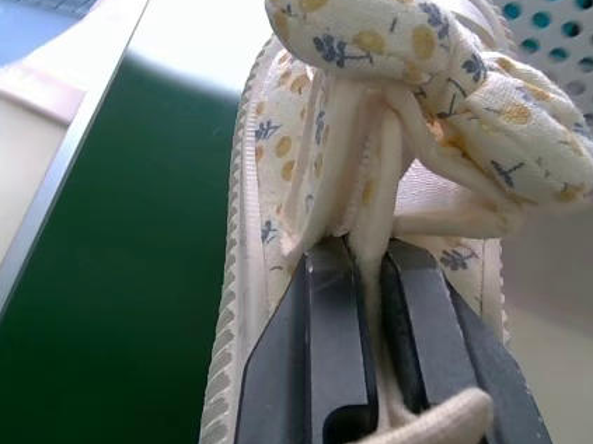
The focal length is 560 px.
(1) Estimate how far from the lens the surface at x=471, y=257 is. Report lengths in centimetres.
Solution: 10.5 centimetres.
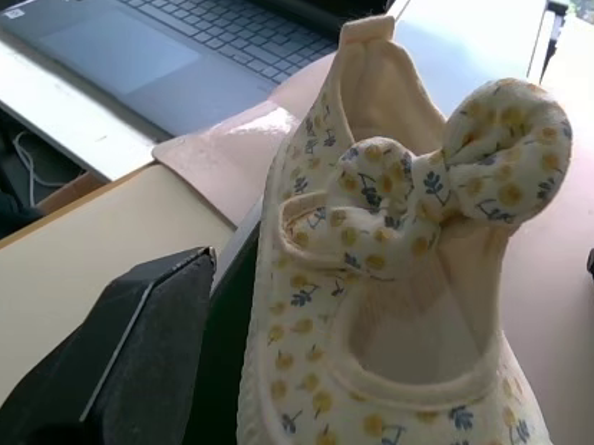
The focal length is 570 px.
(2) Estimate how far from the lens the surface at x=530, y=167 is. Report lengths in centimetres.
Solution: 10.3 centimetres.
